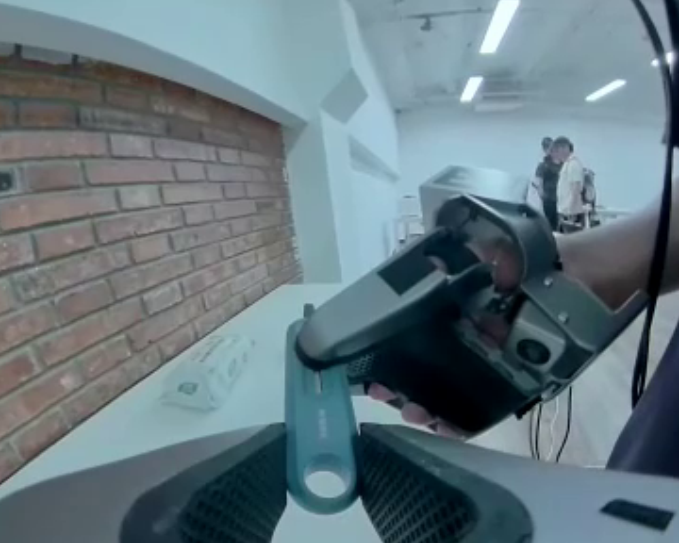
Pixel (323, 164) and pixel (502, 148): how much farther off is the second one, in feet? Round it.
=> approx. 12 feet
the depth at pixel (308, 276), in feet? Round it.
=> approx. 4 feet
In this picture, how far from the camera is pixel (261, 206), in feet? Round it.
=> approx. 3 feet
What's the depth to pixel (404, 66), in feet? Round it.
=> approx. 13 feet
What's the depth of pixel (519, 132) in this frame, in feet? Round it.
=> approx. 16 feet
